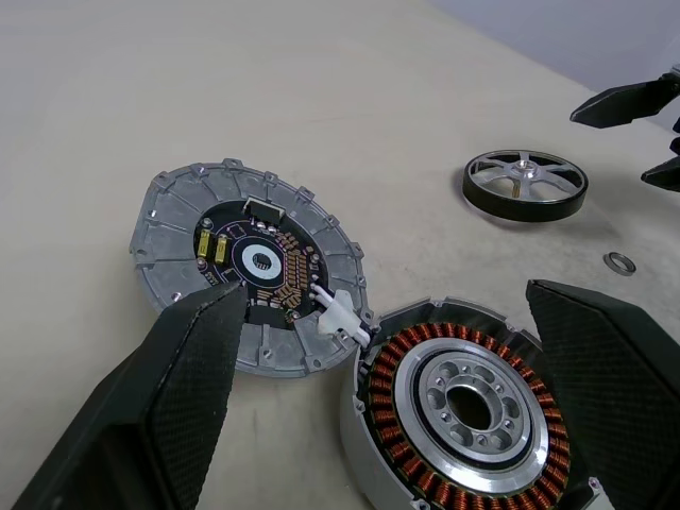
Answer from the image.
Find the depth of the surface at 413,445. Use a full sentence.
=> The z-distance from the camera to the surface at 413,445 is 119 millimetres.
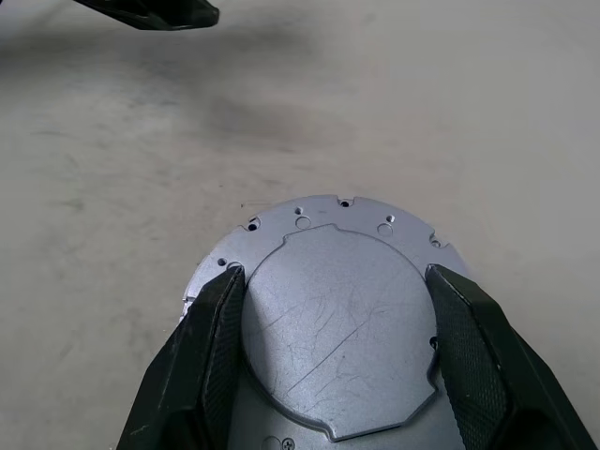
Find the depth of the surface at 152,375. Use a full sentence.
=> The z-distance from the camera to the surface at 152,375 is 68 millimetres.
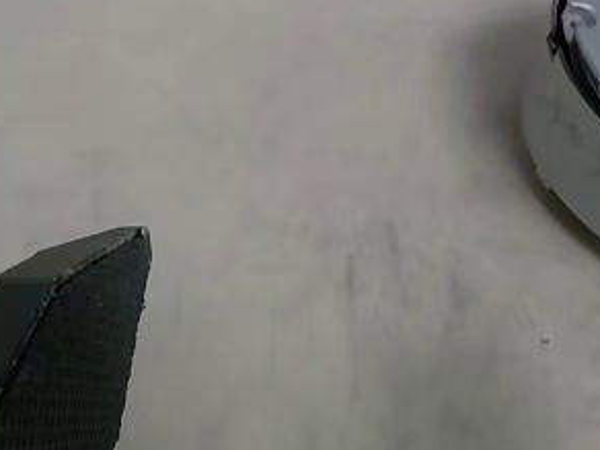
Find the depth of the surface at 276,344. Use a full sentence.
=> The z-distance from the camera to the surface at 276,344 is 152 millimetres.
